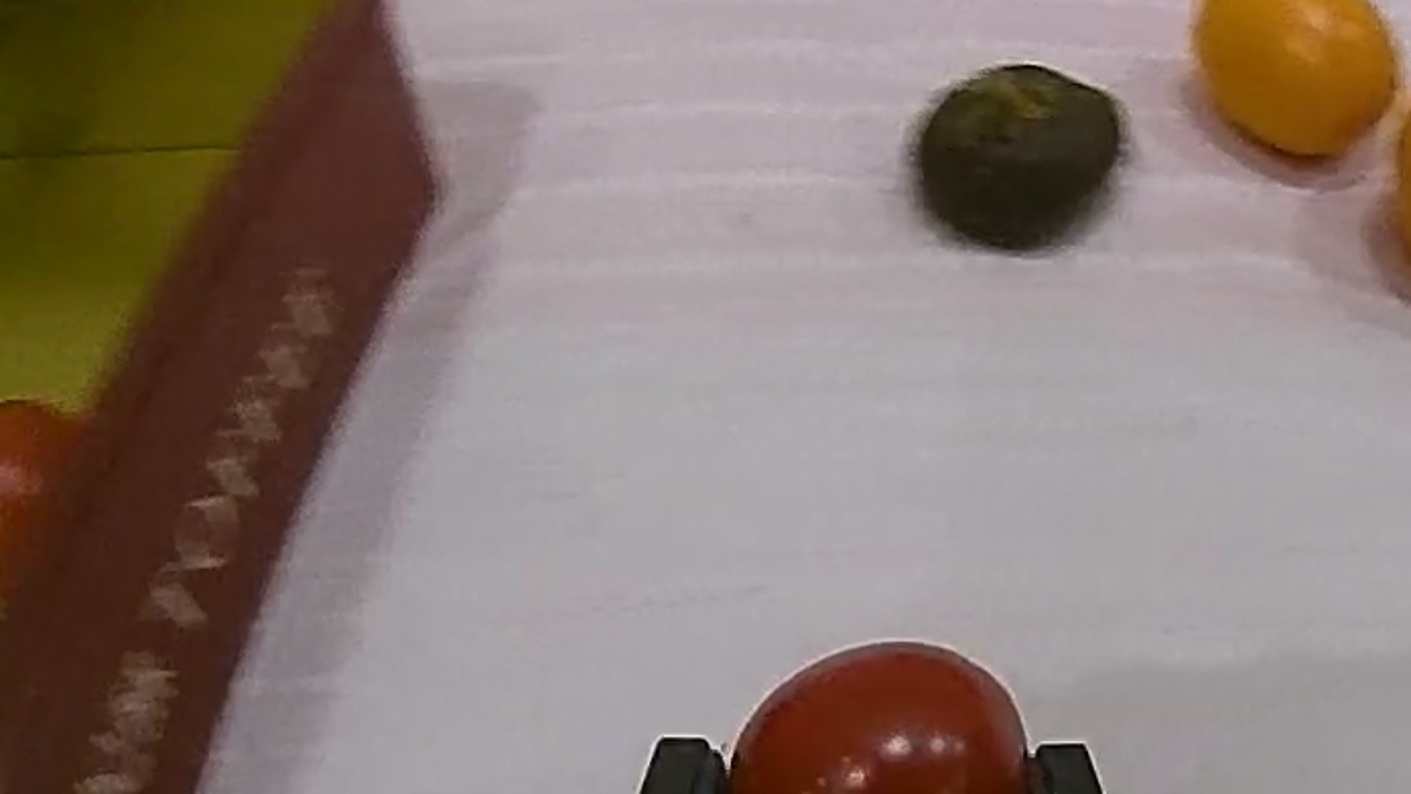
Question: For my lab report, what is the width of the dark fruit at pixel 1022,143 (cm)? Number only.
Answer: 3.1

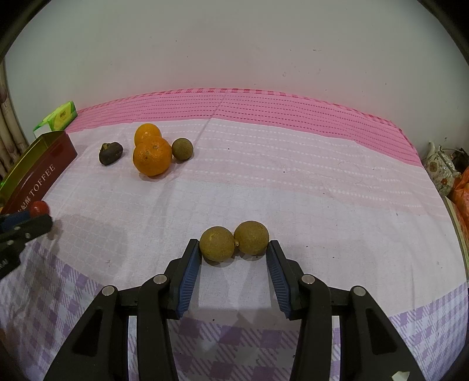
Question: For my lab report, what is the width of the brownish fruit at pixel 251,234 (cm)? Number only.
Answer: 2.2

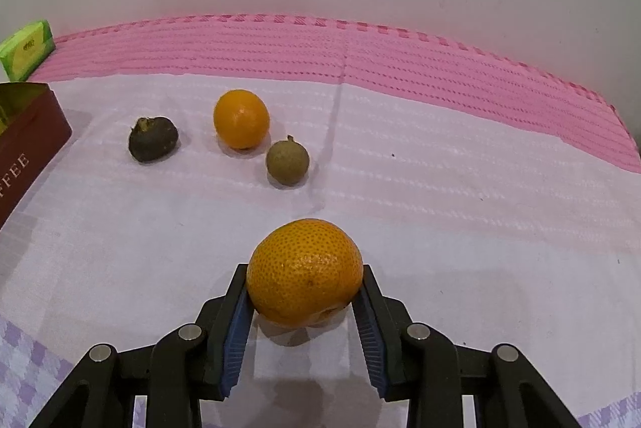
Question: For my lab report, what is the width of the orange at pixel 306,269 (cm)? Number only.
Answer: 3.9

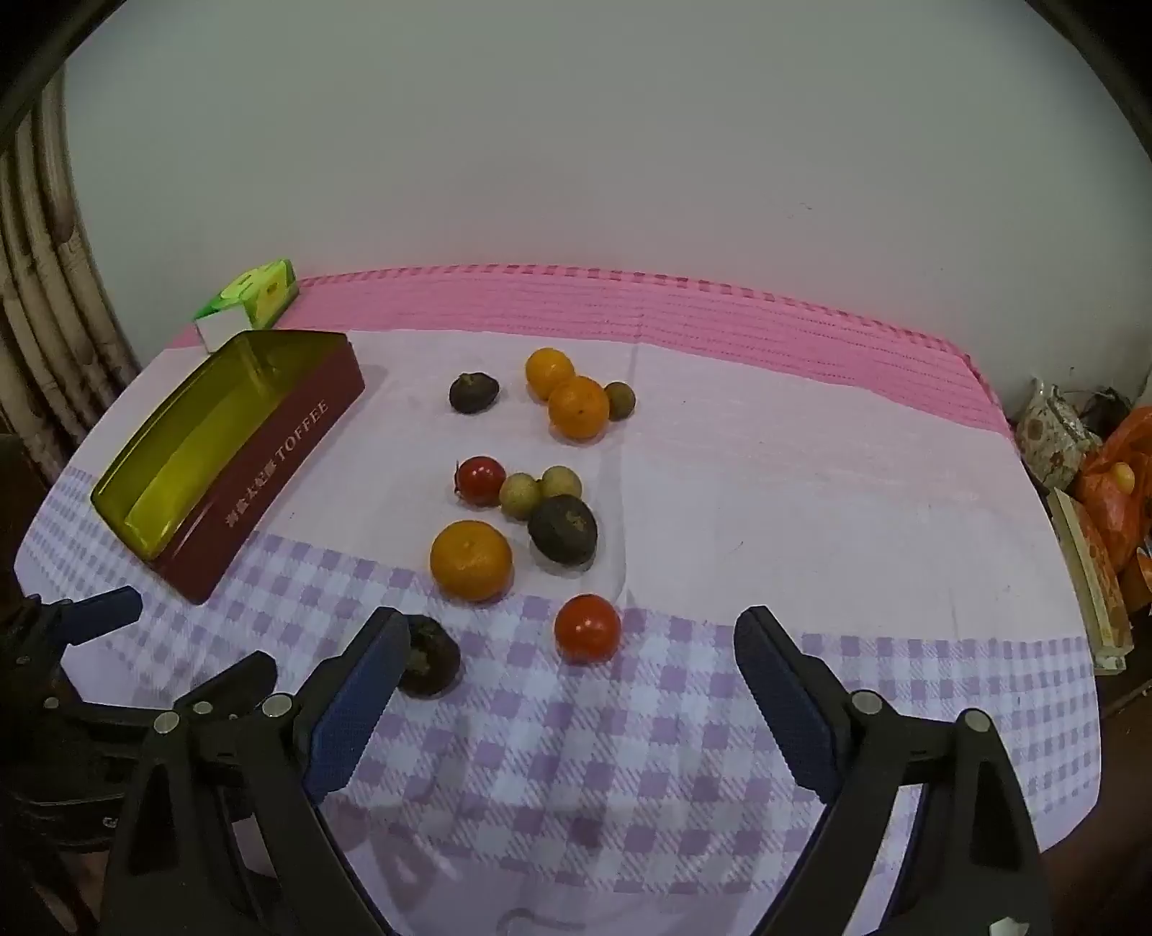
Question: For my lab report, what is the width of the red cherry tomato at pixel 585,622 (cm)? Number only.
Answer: 3.0

